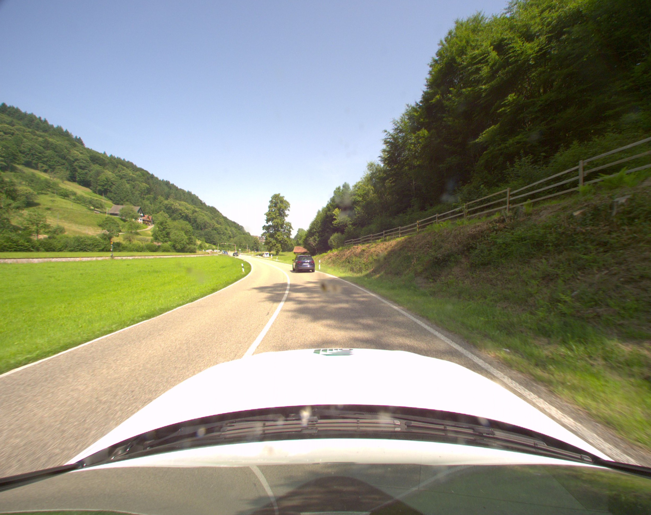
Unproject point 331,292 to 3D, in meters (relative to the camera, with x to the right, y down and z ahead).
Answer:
(0.06, 1.49, 9.99)

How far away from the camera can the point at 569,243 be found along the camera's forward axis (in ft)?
18.8

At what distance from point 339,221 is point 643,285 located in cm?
4157

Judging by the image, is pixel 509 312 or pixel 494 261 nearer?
pixel 509 312

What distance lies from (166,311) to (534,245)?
1082 cm

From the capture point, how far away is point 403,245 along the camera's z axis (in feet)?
55.3

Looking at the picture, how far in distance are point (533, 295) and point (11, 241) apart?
114m

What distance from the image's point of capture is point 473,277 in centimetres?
835

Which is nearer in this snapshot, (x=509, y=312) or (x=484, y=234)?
(x=509, y=312)

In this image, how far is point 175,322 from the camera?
5997 mm

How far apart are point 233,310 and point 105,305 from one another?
1258 cm

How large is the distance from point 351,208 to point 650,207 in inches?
1715

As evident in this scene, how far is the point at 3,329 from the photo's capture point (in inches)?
377

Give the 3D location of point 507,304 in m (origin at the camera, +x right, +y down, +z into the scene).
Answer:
(4.30, 1.14, 5.89)

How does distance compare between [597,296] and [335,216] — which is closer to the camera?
[597,296]

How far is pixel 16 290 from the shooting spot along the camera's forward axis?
1798cm

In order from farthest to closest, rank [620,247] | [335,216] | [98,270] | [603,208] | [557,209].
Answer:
[335,216]
[98,270]
[557,209]
[603,208]
[620,247]

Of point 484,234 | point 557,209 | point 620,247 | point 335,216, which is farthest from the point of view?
point 335,216

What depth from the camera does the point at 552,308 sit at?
187 inches

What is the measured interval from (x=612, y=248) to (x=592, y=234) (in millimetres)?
609

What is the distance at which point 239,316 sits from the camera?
6335 millimetres

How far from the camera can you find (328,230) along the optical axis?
5320cm

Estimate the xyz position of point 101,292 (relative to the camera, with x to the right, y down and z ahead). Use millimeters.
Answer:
(-17311, 2750, 18431)
